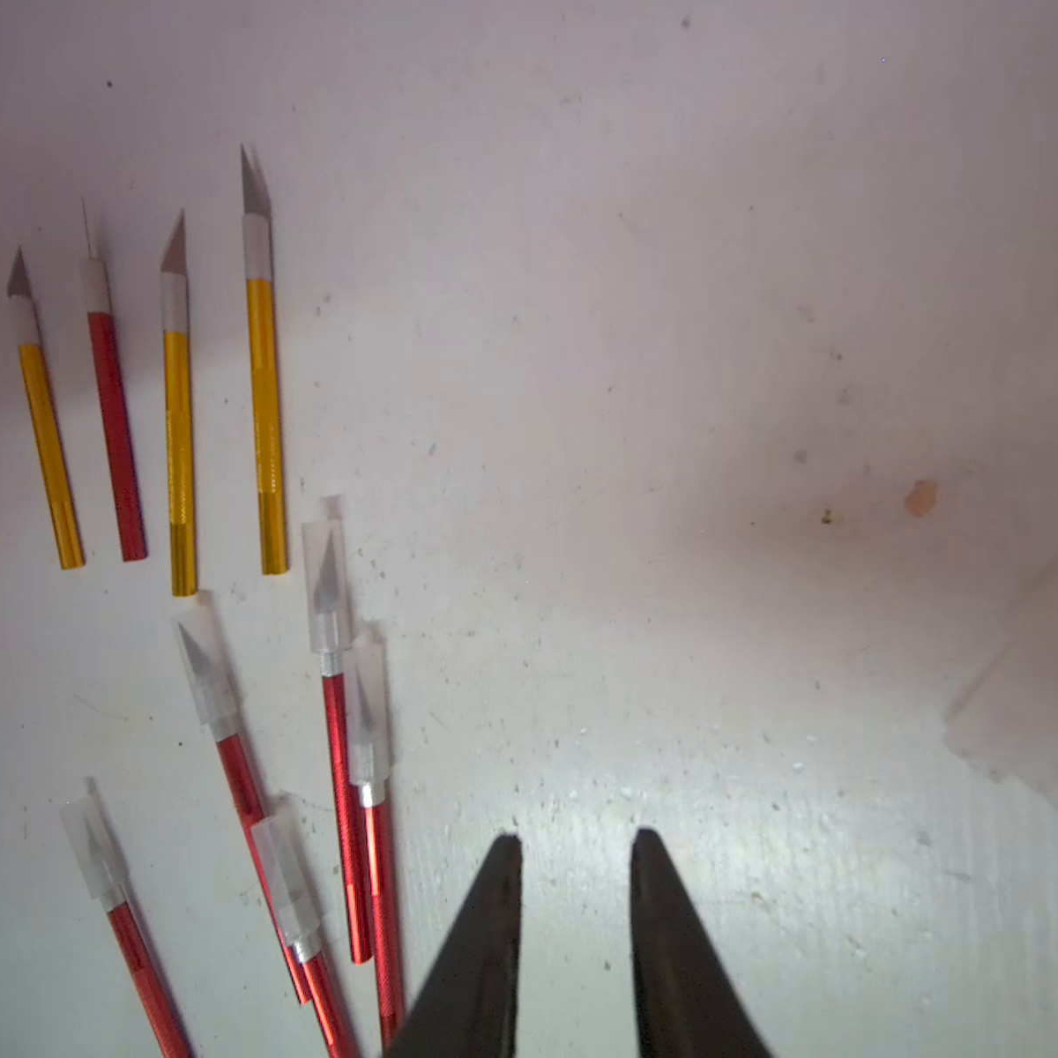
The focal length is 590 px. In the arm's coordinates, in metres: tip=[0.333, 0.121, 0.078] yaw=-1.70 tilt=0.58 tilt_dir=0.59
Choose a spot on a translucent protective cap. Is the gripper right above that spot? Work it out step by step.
Translucent protective cap: pixel (200, 637)
Where the gripper would land: (686, 723)
Gap right in the picture: about -0.195 m
Gap up in the picture: about 0.004 m
Picture right, in the arm's axes = (cos(yaw), sin(yaw)) = (cos(-1.70), sin(-1.70)) = (-0.129, -0.992)
Picture up, in the arm's axes = (-sin(yaw), cos(yaw)) = (0.992, -0.129)
Move = gap right * picture right + gap up * picture up = -0.195 * (-0.129, -0.992) + 0.004 * (0.992, -0.129) = (0.029, 0.193) m
Goal = tip + move = (0.333, 0.121) + (0.029, 0.193) = (0.362, 0.314) m
Distance to move = sqrt(0.029^2 + 0.193^2) = 0.195 m
Lined up (within 0.02 m)? 0.195 >= 0.02, so no
